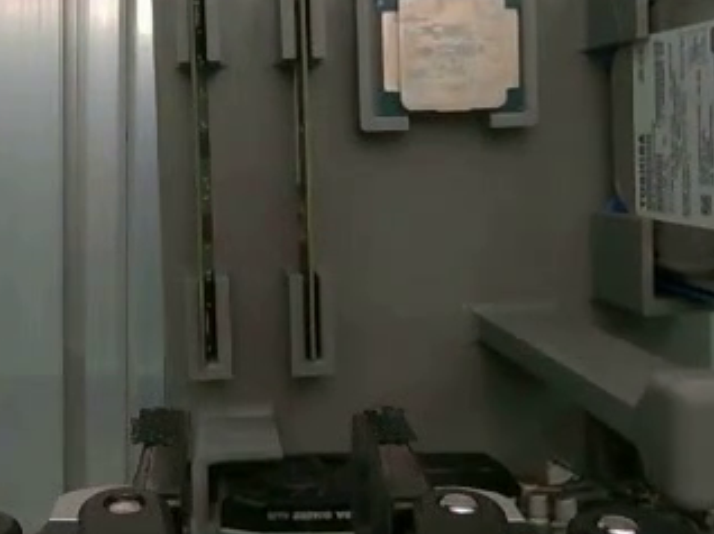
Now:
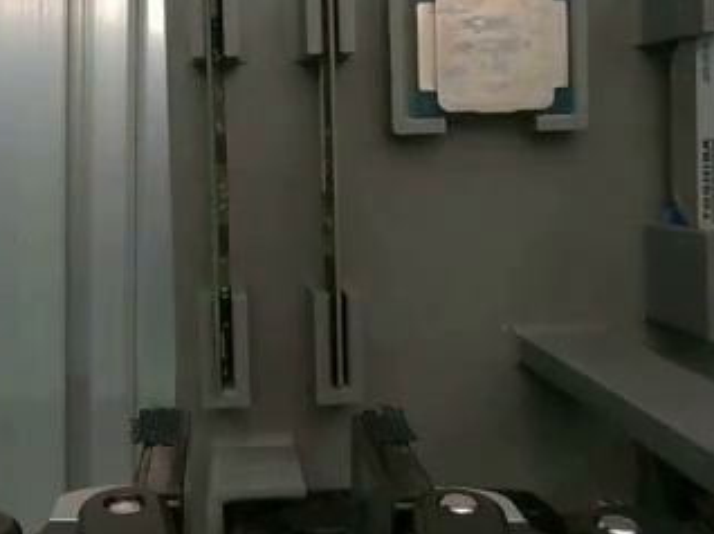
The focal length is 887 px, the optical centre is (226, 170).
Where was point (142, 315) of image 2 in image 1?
[133, 298]
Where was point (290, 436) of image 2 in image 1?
[270, 407]
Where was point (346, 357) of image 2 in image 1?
[319, 333]
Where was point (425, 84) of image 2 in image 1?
[390, 85]
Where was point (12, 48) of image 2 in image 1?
[13, 53]
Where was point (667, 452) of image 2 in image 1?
[595, 406]
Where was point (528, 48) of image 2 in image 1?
[483, 52]
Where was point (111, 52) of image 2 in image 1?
[103, 57]
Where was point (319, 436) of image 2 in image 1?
[295, 406]
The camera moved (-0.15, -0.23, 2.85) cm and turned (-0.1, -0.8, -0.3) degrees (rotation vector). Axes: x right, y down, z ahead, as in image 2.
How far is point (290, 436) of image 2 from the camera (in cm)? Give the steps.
In image 1: (270, 407)
Lens distortion: small
With the camera's turn undone = (270, 407) rotated by (0.1, 0.8, 0.3) degrees = (281, 406)
Shift in y = 406 - 436 = -30 px
Pixels from centre = 406 - 170 = 236 px
Depth = (focal length · move down - pixels from centre · move ahead) / shift = (887 · (-0.23) - 236 · 2.85) / (-30) = (-204.01 - 672.6) / (-30) = -876.61 / (-30) = 29.2 cm
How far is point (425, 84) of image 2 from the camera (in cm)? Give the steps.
In image 1: (390, 85)
Lens distortion: small
With the camera's turn undone = (390, 85) rotated by (0.1, 0.8, 0.3) degrees = (403, 84)
Shift in x = 403 - 425 = -22 px
Pixels from centre = 403 - 226 = 177 px
Depth = (focal length · move right - pixels from centre · move ahead) / shift = (887 · (-0.15) - 177 · 2.85) / (-22) = (-133.05 - 504.45) / (-22) = -637.5 / (-22) = 29.0 cm
